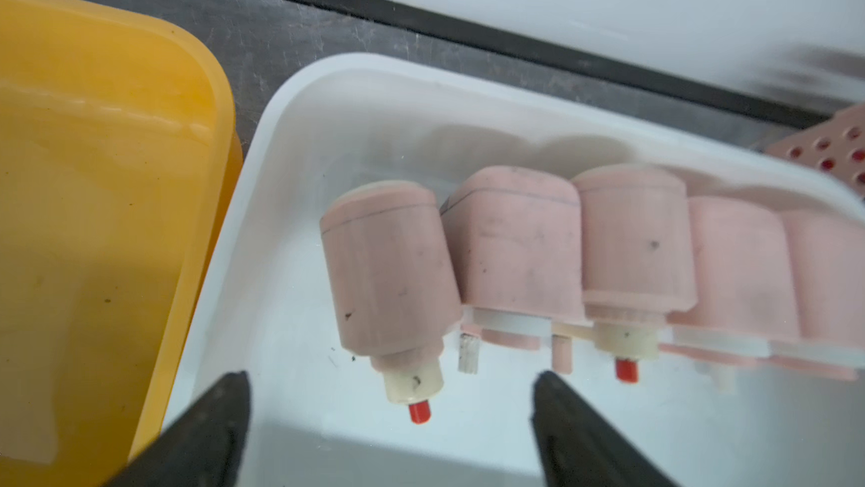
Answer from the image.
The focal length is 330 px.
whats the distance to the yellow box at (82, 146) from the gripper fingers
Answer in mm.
234

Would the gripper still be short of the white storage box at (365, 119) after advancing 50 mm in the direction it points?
Yep

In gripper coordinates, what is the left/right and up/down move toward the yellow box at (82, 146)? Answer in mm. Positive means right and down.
-191, -23

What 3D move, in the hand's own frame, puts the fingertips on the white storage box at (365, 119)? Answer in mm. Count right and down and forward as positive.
-16, -38, 135

